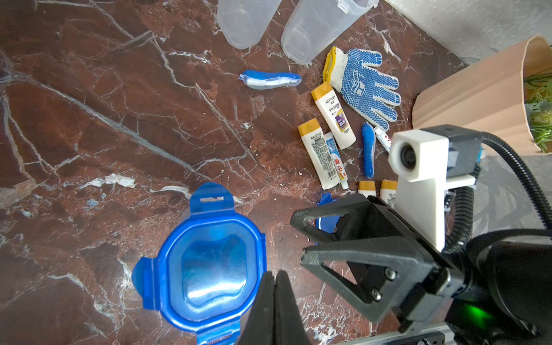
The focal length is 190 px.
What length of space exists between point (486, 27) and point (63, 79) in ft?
2.993

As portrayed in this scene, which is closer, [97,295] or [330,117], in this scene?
[97,295]

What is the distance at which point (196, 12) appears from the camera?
0.287 meters

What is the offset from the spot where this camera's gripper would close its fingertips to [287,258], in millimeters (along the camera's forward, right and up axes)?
(240, 23, -90)

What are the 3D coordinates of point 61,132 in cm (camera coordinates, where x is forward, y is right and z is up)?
(22.4, -24.8, 4.3)

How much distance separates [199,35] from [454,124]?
19.70 inches

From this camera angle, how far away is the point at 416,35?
0.501 m

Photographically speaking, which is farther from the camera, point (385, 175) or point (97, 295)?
point (385, 175)

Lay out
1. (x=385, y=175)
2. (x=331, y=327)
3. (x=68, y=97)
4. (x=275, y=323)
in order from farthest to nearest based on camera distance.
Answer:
(x=385, y=175) > (x=331, y=327) > (x=68, y=97) > (x=275, y=323)

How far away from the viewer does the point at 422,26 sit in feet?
1.727

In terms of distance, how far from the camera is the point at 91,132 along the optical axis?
0.770 ft

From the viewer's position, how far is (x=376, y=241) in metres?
0.145

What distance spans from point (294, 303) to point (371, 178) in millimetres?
405

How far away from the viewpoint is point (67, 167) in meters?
0.226

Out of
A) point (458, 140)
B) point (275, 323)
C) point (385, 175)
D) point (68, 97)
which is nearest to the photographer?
point (275, 323)

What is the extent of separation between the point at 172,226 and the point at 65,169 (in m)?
0.134

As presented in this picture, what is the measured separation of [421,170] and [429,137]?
0.022 metres

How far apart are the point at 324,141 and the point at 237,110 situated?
0.158 m

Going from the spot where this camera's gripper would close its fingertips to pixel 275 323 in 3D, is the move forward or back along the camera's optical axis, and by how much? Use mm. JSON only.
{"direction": "back", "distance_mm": 29}

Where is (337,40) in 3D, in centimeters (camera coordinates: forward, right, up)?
(39.4, 12.9, 25.2)

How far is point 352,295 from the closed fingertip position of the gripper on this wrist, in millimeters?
91

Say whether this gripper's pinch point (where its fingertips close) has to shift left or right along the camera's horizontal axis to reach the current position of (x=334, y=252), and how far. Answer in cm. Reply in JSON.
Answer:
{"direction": "right", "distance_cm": 4.4}

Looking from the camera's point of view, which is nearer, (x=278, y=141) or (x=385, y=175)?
(x=278, y=141)

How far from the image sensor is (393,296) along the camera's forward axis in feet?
0.466

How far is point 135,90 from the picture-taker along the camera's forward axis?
0.254 metres

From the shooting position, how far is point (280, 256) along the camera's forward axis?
1.083 ft

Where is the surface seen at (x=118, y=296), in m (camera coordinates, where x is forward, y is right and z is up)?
(0.241, -0.195, -0.146)
